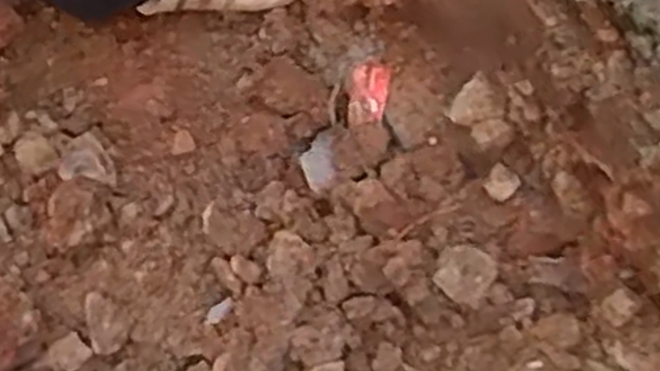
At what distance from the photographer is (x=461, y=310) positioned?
2.532 feet

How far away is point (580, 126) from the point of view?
24.03 inches

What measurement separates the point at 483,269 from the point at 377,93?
0.183 meters

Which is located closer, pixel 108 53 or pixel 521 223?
pixel 521 223

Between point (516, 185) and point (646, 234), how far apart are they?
153 mm

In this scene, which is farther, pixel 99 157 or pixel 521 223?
pixel 99 157

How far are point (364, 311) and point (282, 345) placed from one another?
7.1 centimetres

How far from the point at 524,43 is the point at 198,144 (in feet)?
1.180

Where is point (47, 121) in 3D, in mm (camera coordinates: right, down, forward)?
(-267, -61, 859)

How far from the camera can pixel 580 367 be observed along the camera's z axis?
0.744 m

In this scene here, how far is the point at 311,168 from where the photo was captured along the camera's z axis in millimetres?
803

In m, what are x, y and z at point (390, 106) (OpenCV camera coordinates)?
(0.054, -0.072, 0.843)

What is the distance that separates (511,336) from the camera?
2.495ft

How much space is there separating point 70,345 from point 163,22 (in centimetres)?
33.0

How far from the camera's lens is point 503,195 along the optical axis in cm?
75.7

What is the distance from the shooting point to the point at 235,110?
0.877m

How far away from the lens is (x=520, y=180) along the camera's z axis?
74.6 centimetres

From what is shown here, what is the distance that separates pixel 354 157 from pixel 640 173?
0.275 meters

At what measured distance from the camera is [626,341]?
0.694 m

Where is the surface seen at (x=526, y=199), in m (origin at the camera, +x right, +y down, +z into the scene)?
(0.154, 0.010, 0.745)
